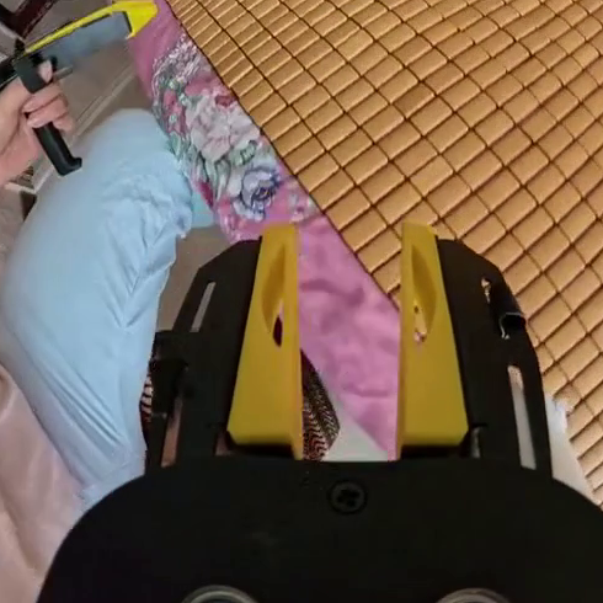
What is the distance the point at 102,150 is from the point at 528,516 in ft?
1.505

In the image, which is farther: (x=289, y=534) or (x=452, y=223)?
(x=452, y=223)

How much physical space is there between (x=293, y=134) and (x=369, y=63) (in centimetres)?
10.4

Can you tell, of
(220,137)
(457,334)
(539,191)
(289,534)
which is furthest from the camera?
(220,137)

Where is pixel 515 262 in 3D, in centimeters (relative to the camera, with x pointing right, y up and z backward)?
(16.9, 2.5, -23.9)

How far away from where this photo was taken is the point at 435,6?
0.801 ft

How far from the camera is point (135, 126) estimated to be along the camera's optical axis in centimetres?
36.0

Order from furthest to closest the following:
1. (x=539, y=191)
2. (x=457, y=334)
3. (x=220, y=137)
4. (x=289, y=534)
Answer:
1. (x=220, y=137)
2. (x=539, y=191)
3. (x=457, y=334)
4. (x=289, y=534)

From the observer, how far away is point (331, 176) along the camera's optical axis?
28.5cm

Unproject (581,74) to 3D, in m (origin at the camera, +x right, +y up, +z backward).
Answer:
(0.261, 0.202, -0.203)

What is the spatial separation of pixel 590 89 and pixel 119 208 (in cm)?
49.6

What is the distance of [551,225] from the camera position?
22.6 cm

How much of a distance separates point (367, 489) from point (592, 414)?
0.297 m

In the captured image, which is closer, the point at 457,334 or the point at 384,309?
the point at 457,334

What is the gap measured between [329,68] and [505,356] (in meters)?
0.321

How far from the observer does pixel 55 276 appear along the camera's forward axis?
324 millimetres

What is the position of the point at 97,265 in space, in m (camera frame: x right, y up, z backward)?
(-0.219, 0.029, -0.340)

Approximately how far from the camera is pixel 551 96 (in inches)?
8.53

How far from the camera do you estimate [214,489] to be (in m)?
0.054

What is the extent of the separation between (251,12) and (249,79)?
0.348 feet

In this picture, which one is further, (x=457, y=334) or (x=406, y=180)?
(x=406, y=180)

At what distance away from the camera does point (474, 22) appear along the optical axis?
235 mm

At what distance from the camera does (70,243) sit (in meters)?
0.329
